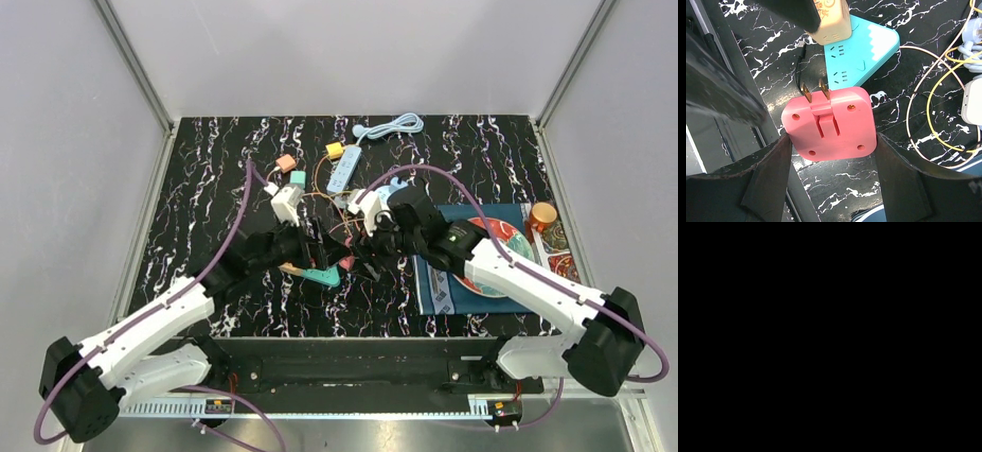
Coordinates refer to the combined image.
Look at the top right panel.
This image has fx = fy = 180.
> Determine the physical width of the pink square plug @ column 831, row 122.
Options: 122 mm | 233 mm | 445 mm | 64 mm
64 mm
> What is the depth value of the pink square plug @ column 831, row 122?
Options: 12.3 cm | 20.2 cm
12.3 cm
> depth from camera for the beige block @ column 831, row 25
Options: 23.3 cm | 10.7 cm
23.3 cm
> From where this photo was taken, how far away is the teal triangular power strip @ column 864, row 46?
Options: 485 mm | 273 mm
273 mm
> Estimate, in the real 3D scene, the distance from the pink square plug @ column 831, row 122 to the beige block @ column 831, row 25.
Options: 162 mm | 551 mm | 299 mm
162 mm
